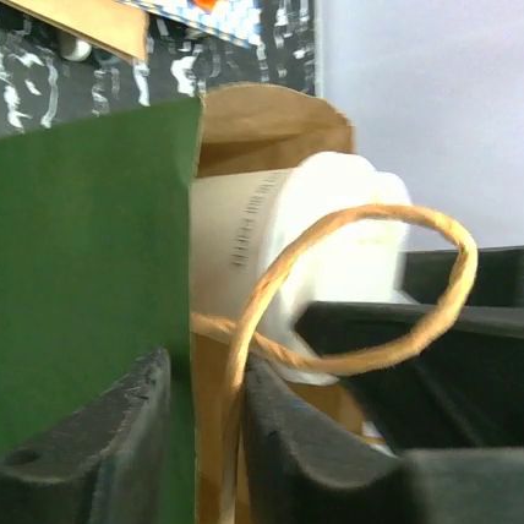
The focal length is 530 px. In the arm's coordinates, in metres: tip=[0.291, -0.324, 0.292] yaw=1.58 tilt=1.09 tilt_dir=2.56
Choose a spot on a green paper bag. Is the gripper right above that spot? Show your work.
Green paper bag: pixel (18, 250)
Spot straight below the gripper: (90, 344)
Offset right in the picture ≈ -0.007 m
Offset up in the picture ≈ 0.033 m
Picture right, in the arm's axes = (cos(yaw), sin(yaw)) = (cos(1.58), sin(1.58)) = (-0.009, 1.000)
Picture up, in the arm's axes = (-sin(yaw), cos(yaw)) = (-1.000, -0.009)
Move = offset right × picture right + offset up × picture up = -0.007 × (-0.009, 1.000) + 0.033 × (-1.000, -0.009) = (-0.033, -0.007) m
Goal = tip + move = (0.291, -0.324) + (-0.033, -0.007) = (0.258, -0.331) m
Distance to move = √((-0.033)² + (-0.007)²) = 0.034 m
Lined up (within 0.02 m)? 0.034 ≥ 0.02, so no
